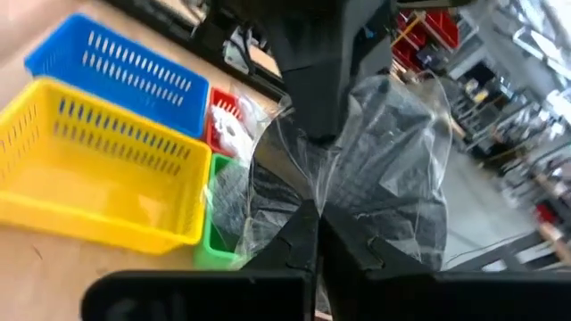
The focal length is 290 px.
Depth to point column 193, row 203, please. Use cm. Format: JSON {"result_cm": 26.3}
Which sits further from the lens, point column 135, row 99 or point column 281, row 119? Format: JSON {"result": "point column 135, row 99"}
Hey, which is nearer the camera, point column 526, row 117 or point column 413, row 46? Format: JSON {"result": "point column 413, row 46"}
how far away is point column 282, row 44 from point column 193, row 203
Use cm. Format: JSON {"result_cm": 18.6}
